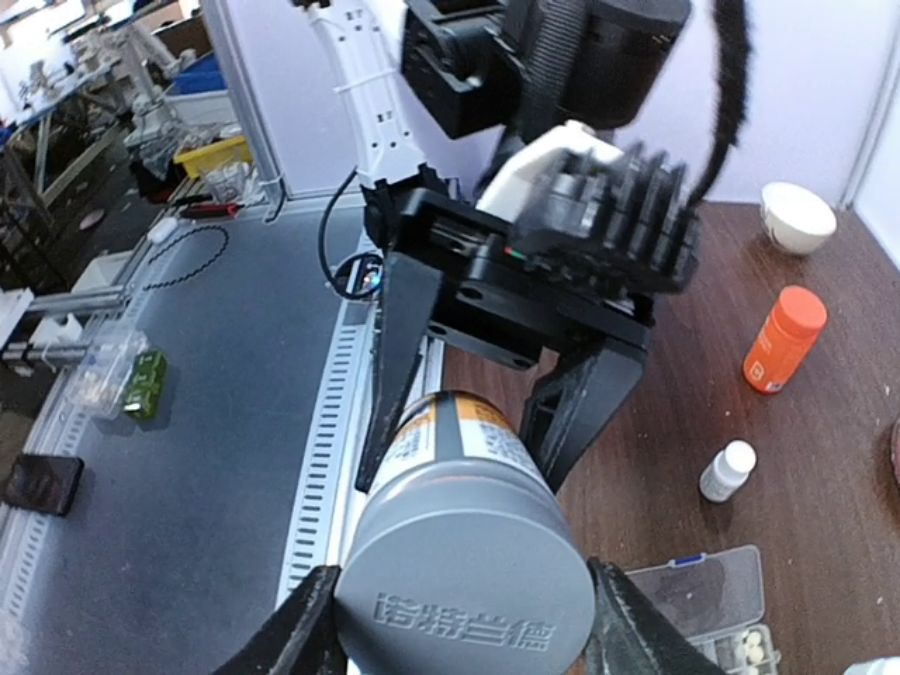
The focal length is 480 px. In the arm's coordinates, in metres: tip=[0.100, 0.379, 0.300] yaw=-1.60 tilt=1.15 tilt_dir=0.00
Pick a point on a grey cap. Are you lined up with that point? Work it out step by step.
Grey cap: at (464, 598)
Going straight down, the gripper lands at: (464, 589)
Error right in the picture ≈ 0.001 m
Error up in the picture ≈ -0.005 m
Picture right, in the arm's axes = (cos(yaw), sin(yaw)) = (cos(-1.60), sin(-1.60)) = (-0.029, -1.000)
Picture up, in the arm's axes = (-sin(yaw), cos(yaw)) = (1.000, -0.029)
Move = error right × picture right + error up × picture up = 0.001 × (-0.029, -1.000) + (-0.005) × (1.000, -0.029) = (-0.005, -0.001) m
New position = tip + move = (0.100, 0.379) + (-0.005, -0.001) = (0.095, 0.378) m
Length of the move = √((-0.005)² + (-0.001)²) = 0.005 m
Lined up (within 0.02 m)? 0.005 < 0.02, so yes
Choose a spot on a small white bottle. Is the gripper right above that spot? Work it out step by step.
Small white bottle: at (727, 471)
Going straight down, the gripper lands at: (464, 589)
Error right in the picture ≈ 0.198 m
Error up in the picture ≈ 0.118 m
Picture right, in the arm's axes = (cos(yaw), sin(yaw)) = (cos(-1.60), sin(-1.60)) = (-0.029, -1.000)
Picture up, in the arm's axes = (-sin(yaw), cos(yaw)) = (1.000, -0.029)
Move = error right × picture right + error up × picture up = 0.198 × (-0.029, -1.000) + 0.118 × (1.000, -0.029) = (0.112, -0.201) m
New position = tip + move = (0.100, 0.379) + (0.112, -0.201) = (0.212, 0.178) m
Length of the move = √(0.112² + (-0.201)²) = 0.230 m
Lined up (within 0.02 m)? 0.230 ≥ 0.02, so no
